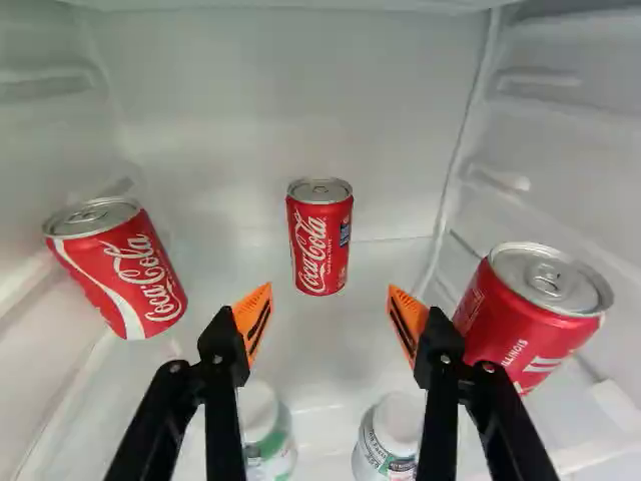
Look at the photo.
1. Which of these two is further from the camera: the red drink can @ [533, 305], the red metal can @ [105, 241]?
the red metal can
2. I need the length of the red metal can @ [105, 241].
roughly 11.1 cm
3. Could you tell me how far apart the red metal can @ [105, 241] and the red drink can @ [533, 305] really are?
roughly 23.8 cm
